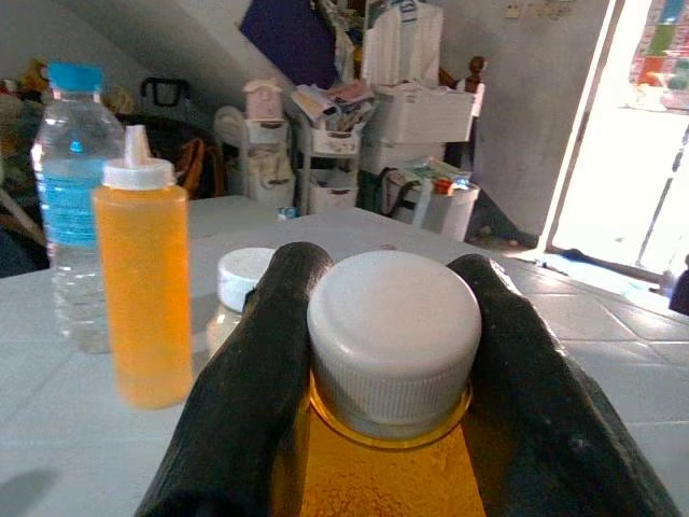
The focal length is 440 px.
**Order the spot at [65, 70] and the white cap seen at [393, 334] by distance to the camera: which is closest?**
white cap seen at [393, 334]

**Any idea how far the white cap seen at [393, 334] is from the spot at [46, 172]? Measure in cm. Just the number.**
32

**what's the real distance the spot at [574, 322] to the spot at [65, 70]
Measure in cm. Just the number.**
52

